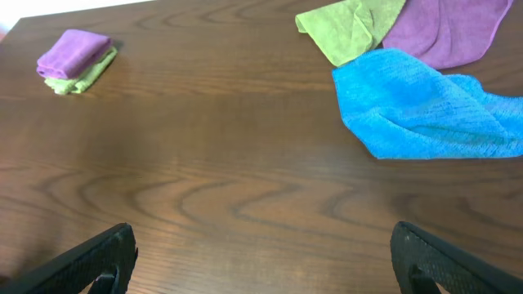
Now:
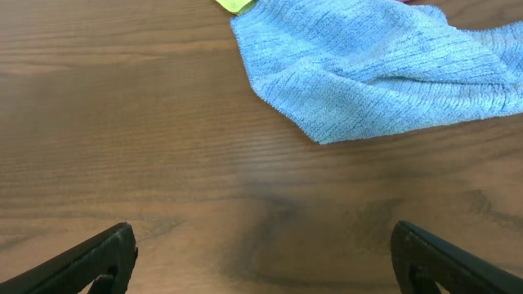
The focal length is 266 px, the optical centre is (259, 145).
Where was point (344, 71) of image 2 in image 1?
[398, 119]
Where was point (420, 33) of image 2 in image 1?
[449, 103]
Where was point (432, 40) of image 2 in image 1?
[456, 108]
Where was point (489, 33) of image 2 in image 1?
[508, 101]
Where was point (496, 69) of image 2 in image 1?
[496, 130]
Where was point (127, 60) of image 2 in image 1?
[268, 91]
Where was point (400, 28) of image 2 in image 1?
[439, 96]
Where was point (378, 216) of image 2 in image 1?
[402, 200]
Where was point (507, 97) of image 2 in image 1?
[499, 147]
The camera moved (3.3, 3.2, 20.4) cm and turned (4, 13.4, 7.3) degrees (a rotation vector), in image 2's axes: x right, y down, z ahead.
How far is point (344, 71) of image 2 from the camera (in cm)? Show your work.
Match in image 1: (398, 119)
Lens distortion: small
Corrected for the turn = (398, 119) rotated by (-4, -13.4, -7.3) degrees = (323, 127)
Disparity in y = 127 - 71 = 56 px
Pixels from centre = 127 - 145 = -18 px
Depth = (focal length * move down - pixels from centre * move ahead) / disparity = (266 * 3.2 - (-18) * 20.4) / 56 = (851.2 - (-367.2)) / 56 = 1218.4 / 56 = 21.8 cm
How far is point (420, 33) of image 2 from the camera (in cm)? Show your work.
Match in image 1: (449, 103)
Lens distortion: small
Corrected for the turn = (449, 103) rotated by (-4, -13.4, -7.3) degrees = (361, 109)
Disparity in y = 109 - 33 = 76 px
Pixels from centre = 109 - 145 = -36 px
Depth = (focal length * move down - pixels from centre * move ahead) / disparity = (266 * 3.2 - (-36) * 20.4) / 76 = (851.2 - (-734.4)) / 76 = 1585.6 / 76 = 20.9 cm
